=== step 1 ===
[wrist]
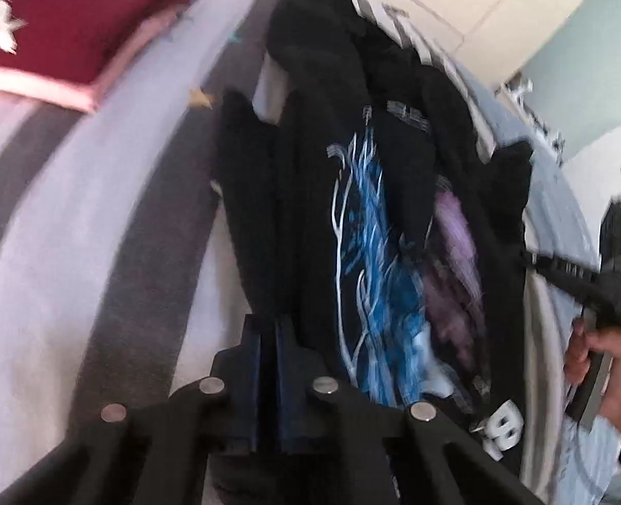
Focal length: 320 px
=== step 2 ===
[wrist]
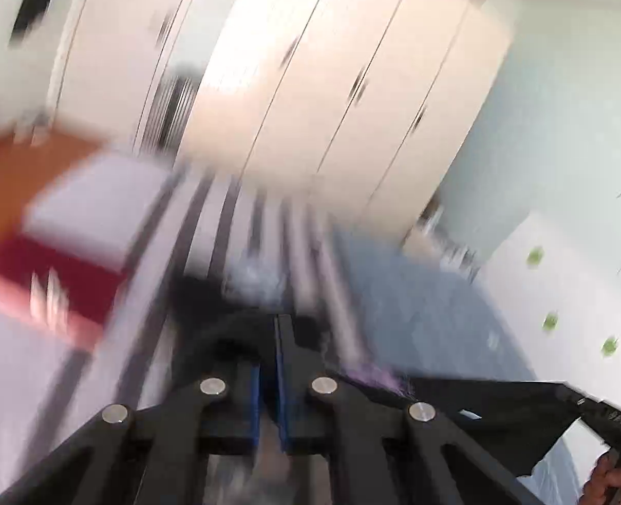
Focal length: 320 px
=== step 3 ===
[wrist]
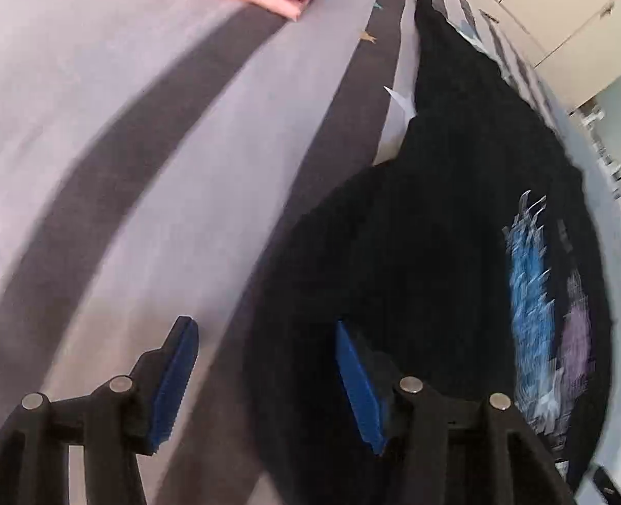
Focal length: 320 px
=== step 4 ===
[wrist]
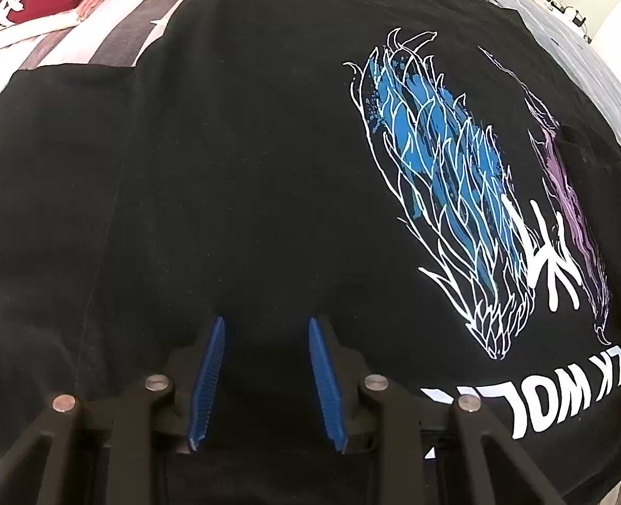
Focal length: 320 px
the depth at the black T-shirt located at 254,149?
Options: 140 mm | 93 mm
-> 140 mm
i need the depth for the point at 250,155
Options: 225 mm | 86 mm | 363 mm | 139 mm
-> 139 mm
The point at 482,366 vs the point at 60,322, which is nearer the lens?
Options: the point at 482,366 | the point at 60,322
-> the point at 60,322
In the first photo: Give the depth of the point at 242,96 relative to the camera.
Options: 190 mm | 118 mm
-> 190 mm
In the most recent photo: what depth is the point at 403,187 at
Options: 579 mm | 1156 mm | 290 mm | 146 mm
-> 146 mm
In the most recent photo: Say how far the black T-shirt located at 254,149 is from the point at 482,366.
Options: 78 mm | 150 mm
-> 150 mm
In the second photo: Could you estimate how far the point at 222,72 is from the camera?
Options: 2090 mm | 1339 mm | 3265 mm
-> 1339 mm
